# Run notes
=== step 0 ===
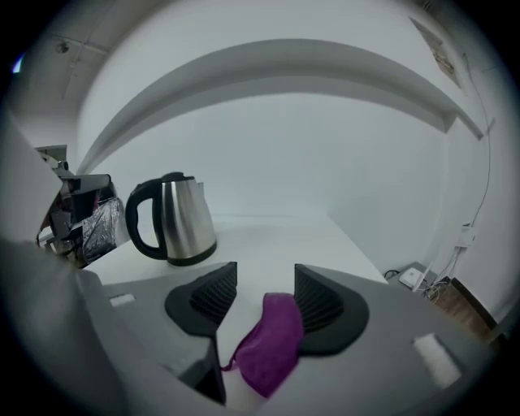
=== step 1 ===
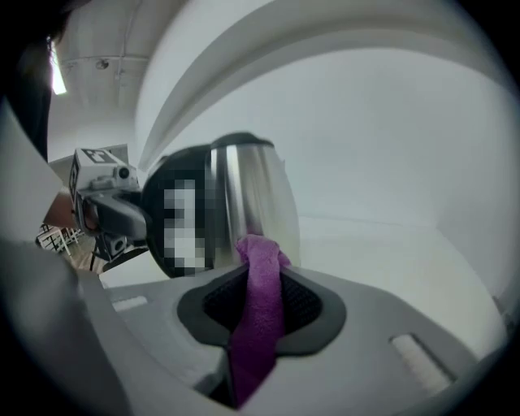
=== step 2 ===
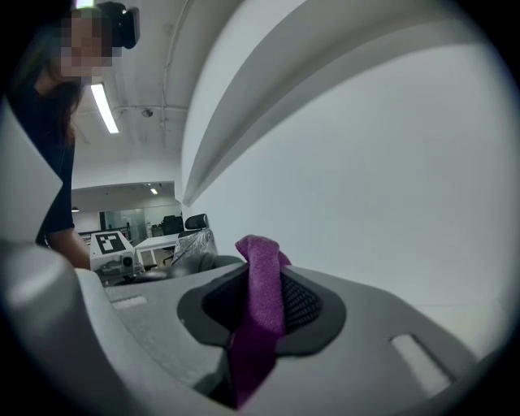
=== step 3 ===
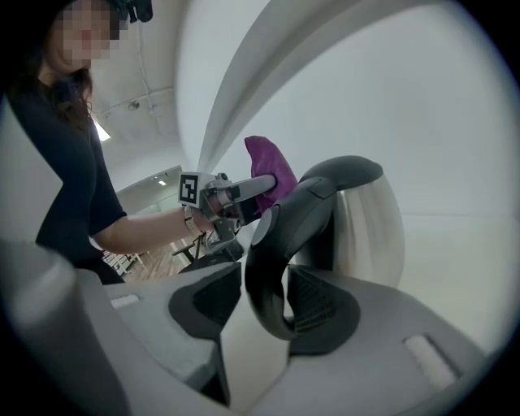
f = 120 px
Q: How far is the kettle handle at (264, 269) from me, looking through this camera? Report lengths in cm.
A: 8.3cm
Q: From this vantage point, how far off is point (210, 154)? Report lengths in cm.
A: 130.7cm
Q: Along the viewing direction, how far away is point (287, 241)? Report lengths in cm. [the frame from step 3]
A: 8.2cm
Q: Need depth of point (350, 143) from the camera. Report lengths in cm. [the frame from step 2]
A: 21.9cm
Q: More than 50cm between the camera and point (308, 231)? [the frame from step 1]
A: No
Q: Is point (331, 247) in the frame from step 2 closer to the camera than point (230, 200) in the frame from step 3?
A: No
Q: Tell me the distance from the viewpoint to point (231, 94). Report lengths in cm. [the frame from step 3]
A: 49.6cm
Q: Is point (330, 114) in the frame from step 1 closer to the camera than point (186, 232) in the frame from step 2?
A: Yes
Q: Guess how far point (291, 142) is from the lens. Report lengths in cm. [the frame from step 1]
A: 37.6cm
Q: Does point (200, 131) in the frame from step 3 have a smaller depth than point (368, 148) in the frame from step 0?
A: No
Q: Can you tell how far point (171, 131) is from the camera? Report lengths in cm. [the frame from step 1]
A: 83.3cm
